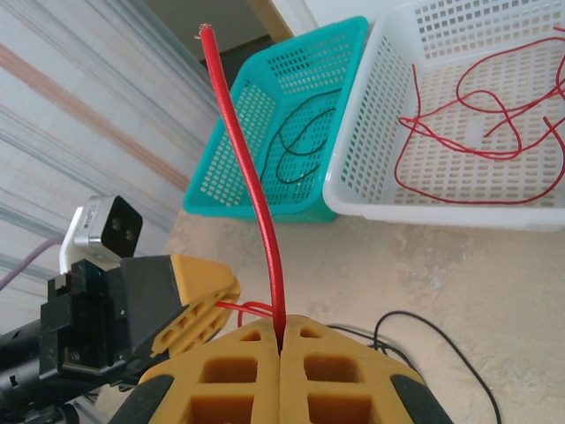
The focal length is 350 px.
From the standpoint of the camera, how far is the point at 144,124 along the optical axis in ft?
2.507

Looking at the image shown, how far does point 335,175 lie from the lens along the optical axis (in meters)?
0.414

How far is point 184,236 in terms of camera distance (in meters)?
0.706

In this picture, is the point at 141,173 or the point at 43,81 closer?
the point at 43,81

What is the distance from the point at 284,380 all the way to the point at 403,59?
57.4 cm

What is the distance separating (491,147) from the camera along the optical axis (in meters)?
0.423

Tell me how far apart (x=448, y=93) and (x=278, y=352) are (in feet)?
1.731

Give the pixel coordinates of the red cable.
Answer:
(251, 168)

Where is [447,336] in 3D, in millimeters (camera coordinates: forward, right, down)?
(360, 174, 132)

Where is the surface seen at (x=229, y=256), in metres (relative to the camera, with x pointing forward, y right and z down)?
(0.603, -0.087, 0.081)

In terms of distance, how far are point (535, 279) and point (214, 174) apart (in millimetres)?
471

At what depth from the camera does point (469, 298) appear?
14.44 inches

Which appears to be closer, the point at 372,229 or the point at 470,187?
the point at 470,187

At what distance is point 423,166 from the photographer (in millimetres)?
465

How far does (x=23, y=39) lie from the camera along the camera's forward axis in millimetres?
587

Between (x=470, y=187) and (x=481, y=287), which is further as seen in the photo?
(x=470, y=187)

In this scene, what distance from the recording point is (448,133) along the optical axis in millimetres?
466

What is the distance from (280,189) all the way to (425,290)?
29.5 cm
